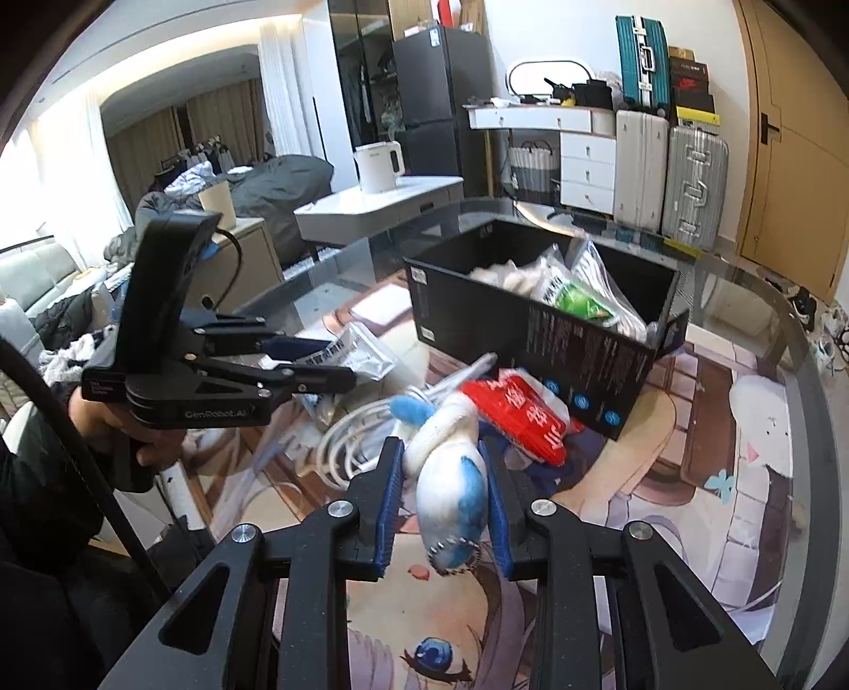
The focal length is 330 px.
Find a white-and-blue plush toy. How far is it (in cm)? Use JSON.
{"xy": [443, 458], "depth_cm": 10.4}
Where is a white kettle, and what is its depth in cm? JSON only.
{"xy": [375, 166], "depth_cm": 115.7}
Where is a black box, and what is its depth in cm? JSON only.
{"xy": [597, 370], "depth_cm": 16.2}
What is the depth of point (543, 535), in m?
0.071
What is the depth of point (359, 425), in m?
0.207
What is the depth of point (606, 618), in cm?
10.4
